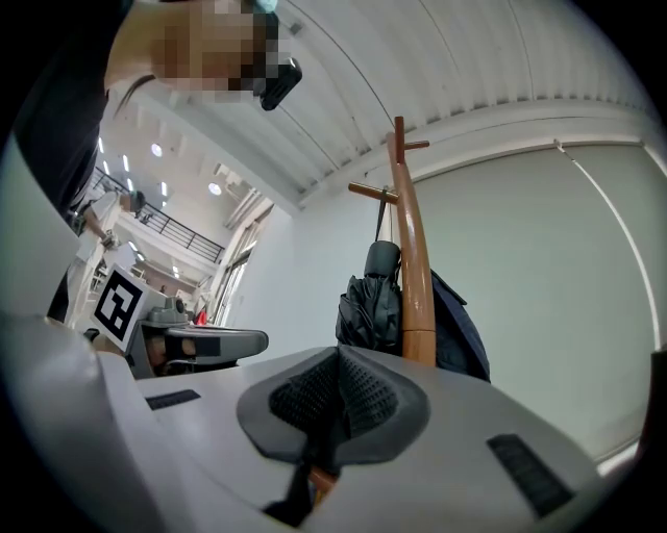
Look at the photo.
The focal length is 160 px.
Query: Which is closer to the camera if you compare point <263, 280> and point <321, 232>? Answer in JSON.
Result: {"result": "point <321, 232>"}
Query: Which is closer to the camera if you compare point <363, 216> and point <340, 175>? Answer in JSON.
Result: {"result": "point <363, 216>"}
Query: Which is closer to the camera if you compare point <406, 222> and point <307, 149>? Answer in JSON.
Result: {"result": "point <406, 222>"}
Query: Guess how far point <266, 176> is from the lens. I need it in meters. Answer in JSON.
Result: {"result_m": 1.55}
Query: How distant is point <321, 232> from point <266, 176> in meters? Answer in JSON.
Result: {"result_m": 0.98}
